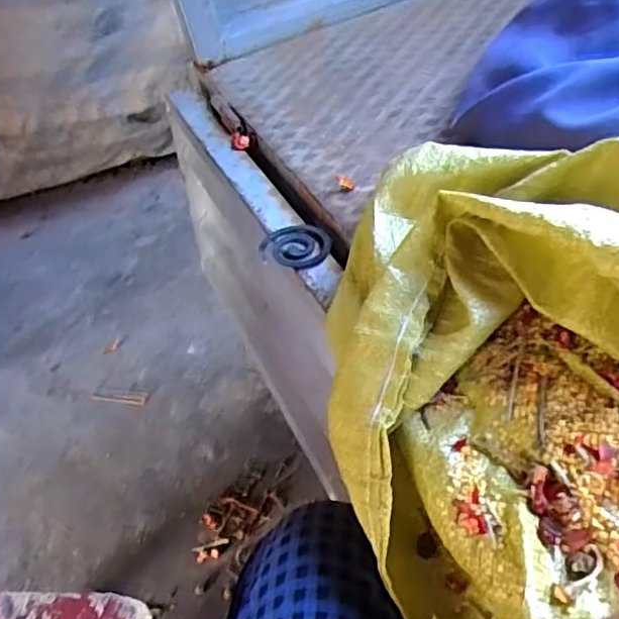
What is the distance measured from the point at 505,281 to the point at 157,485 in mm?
900

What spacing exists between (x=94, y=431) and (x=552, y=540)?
46.20 inches

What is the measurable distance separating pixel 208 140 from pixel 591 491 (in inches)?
23.14

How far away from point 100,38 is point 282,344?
1.162 meters

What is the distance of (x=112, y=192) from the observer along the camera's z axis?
2.266 metres

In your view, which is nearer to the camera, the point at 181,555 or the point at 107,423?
the point at 181,555

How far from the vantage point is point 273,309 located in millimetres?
798

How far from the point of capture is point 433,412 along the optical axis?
0.422m

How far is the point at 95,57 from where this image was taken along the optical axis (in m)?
1.632

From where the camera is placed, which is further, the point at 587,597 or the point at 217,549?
the point at 217,549

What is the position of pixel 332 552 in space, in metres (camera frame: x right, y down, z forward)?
(0.017, 0.172, 0.448)

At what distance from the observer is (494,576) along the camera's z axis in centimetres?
34.8

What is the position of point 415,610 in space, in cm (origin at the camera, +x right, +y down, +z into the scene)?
(7.0, 19.7, 41.3)

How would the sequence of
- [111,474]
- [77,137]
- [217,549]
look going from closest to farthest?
[217,549] < [111,474] < [77,137]

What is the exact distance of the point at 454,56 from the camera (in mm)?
760

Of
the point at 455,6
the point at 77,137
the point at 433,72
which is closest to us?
the point at 433,72

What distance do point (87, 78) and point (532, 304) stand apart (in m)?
1.609

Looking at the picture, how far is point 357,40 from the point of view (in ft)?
2.789

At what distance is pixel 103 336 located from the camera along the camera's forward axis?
1.566 metres

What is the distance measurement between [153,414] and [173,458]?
15.0 cm

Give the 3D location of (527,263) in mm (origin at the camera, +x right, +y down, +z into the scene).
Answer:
(151, -32, 426)

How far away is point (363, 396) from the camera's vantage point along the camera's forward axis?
429 millimetres

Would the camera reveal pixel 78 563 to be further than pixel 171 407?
No
